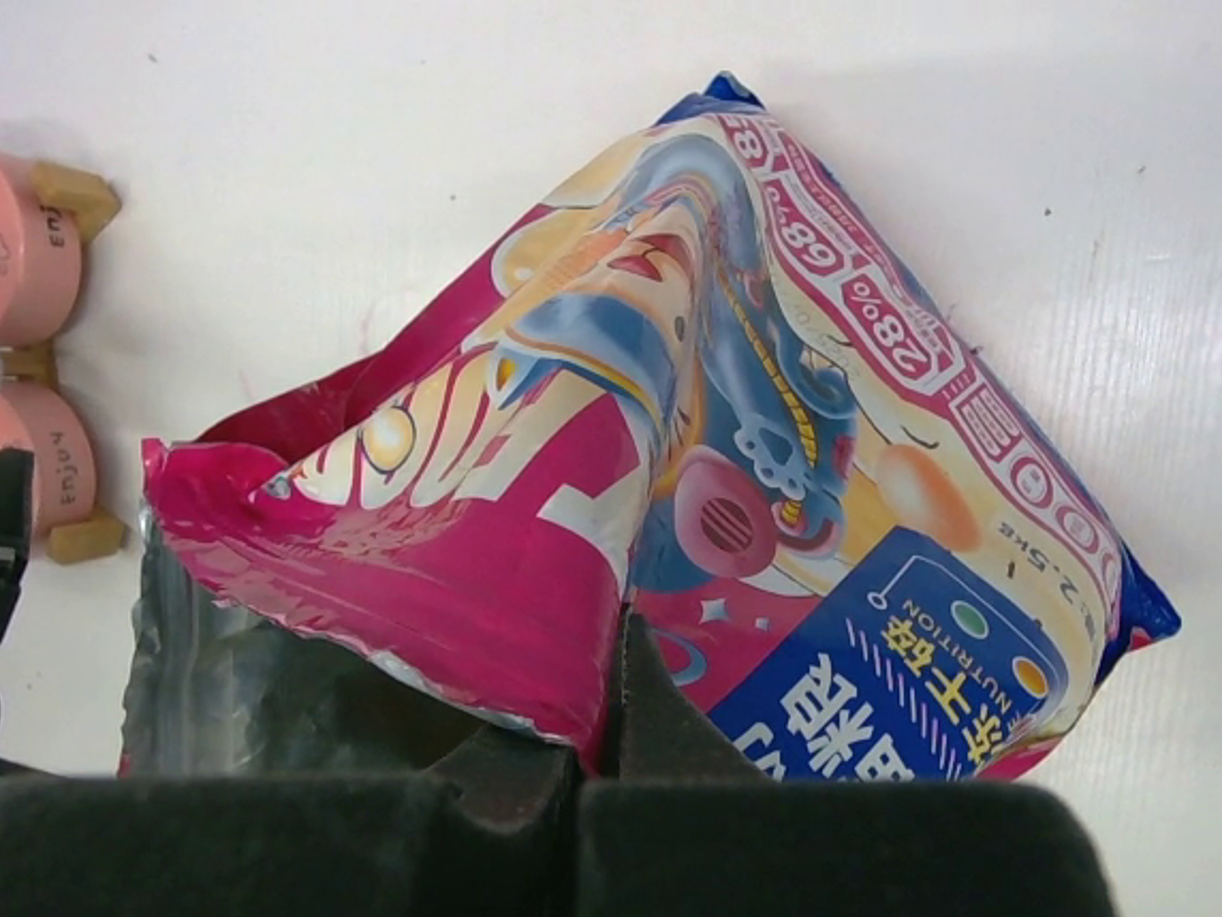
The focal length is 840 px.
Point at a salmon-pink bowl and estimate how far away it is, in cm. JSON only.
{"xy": [18, 244], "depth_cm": 49.6}
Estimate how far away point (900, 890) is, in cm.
3.1
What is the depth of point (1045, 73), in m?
0.364
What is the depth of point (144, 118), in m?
0.520
